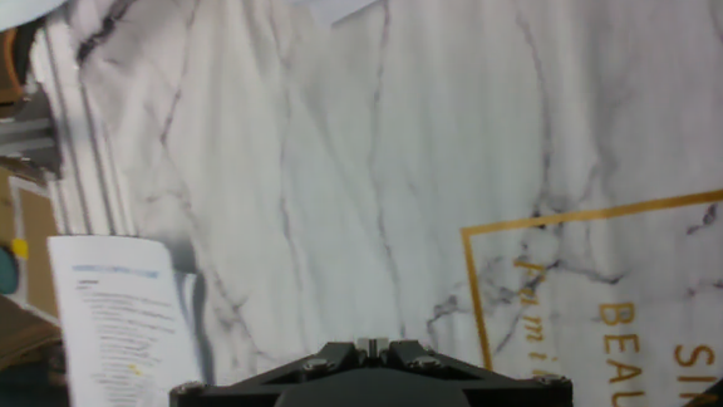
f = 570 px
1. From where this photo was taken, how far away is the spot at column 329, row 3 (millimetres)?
376 millimetres from the camera.
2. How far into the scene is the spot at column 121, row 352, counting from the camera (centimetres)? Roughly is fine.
About 61 centimetres.
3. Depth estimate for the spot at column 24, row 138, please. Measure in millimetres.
Depth: 574 millimetres.
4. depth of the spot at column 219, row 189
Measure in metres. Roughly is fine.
Estimated at 0.48 metres.
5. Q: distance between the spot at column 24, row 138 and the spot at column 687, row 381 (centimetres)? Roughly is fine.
approx 60 centimetres
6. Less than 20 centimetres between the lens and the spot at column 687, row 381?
no
